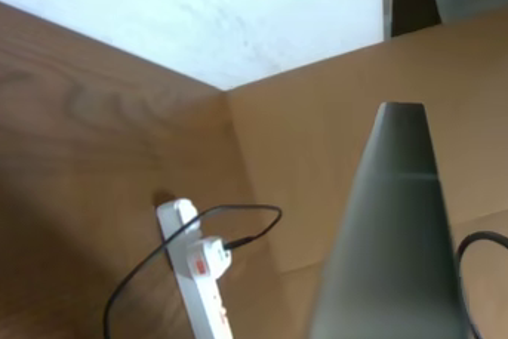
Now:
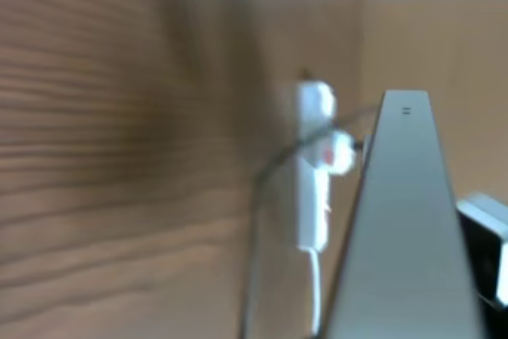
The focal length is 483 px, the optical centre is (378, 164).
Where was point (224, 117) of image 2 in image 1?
[54, 280]
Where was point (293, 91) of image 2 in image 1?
[154, 217]
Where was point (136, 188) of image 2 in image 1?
out of view
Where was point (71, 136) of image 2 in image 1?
out of view
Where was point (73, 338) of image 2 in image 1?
out of view
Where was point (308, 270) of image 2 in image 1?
out of view
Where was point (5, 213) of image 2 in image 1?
out of view
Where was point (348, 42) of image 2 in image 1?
[218, 142]
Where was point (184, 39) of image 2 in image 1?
out of view
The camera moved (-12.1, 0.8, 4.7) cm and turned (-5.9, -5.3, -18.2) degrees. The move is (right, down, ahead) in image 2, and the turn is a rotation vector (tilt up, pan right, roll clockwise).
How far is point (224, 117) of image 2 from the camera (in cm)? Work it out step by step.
Match in image 1: (54, 280)
Lens distortion: small
Without the rotation = (54, 280) rotated by (5.9, 5.3, 18.2) degrees = (106, 132)
Disparity in x = 106 - 224 = -118 px
Pixels from centre = 106 - 378 = -272 px
Depth = (focal length × move right - pixels from centre × move ahead) / disparity = (483 × (-12.1) - (-272) × 4.7) / (-118) = (-5844.3 - (-1278.4)) / (-118) = -4565.9 / (-118) = 38.7 cm
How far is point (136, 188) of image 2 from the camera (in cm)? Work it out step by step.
Match in image 1: out of view, so can't triangulate
Estimated depth ≈ 26.7 cm
